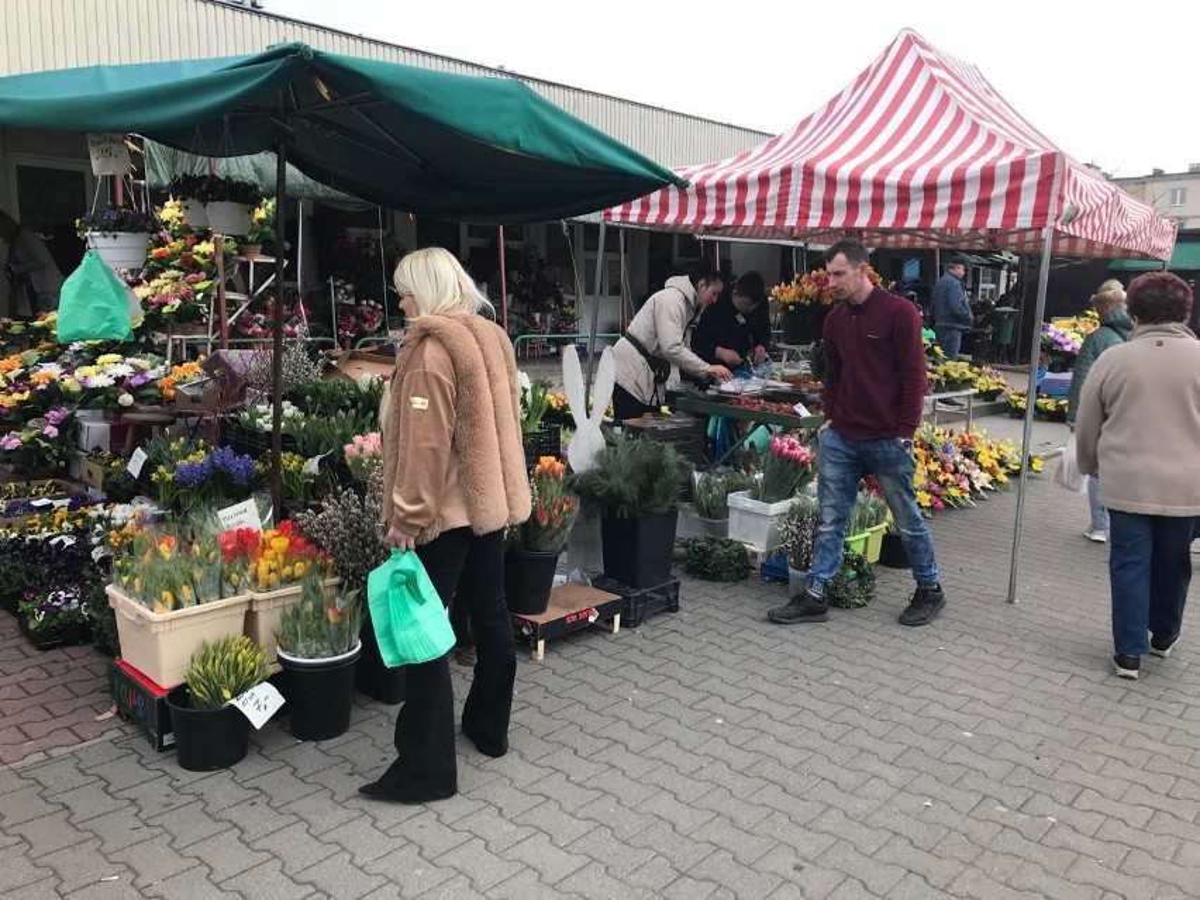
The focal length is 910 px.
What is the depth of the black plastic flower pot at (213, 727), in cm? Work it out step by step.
Opposite edges: (185, 684), (185, 770)
Actual size ≈ 30.0 cm
Apparent size = 770 - 684 = 86 px
Depth = focal length · actual size / apparent size = 910 · 30.0 / 86 = 317.4 cm
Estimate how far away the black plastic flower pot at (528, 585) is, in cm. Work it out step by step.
Opposite edges: (530, 551), (530, 615)
Actual size ≈ 30.2 cm
Apparent size = 615 - 551 = 64 px
Depth = focal length · actual size / apparent size = 910 · 30.2 / 64 = 429.4 cm
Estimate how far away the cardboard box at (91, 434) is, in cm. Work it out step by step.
Opposite edges: (76, 436), (110, 436)
Actual size ≈ 22.2 cm
Apparent size = 110 - 76 = 34 px
Depth = focal length · actual size / apparent size = 910 · 22.2 / 34 = 594.2 cm
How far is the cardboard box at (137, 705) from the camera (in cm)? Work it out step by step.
Opposite edges: (109, 673), (173, 733)
Actual size ≈ 32.2 cm
Apparent size = √((173 - 109)² + (733 - 673)²) = 88 px
Depth = focal length · actual size / apparent size = 910 · 32.2 / 88 = 333.0 cm
